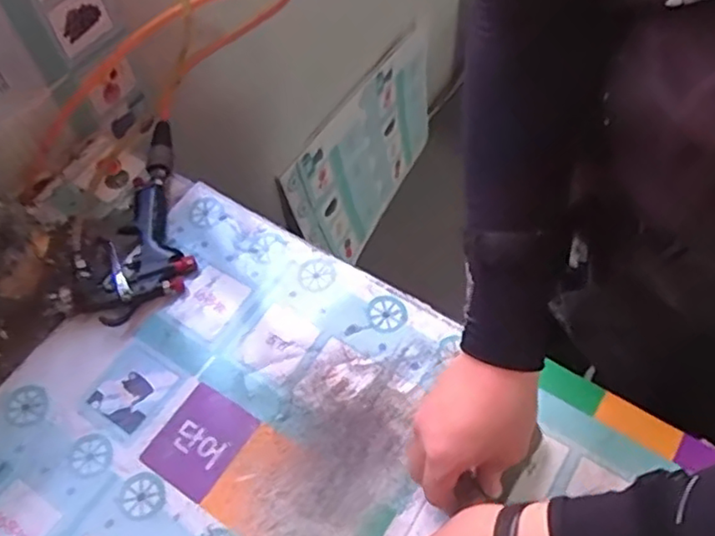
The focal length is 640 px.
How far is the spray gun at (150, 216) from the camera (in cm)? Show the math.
Edge pixels: (163, 120), (145, 302)
True size: about 18.3 cm
Apparent size = sqrt((163 - 145)^2 + (302 - 120)^2) = 183 px
Distance = focal length * true size / apparent size = 640 * 18.3 / 183 = 64.0 cm
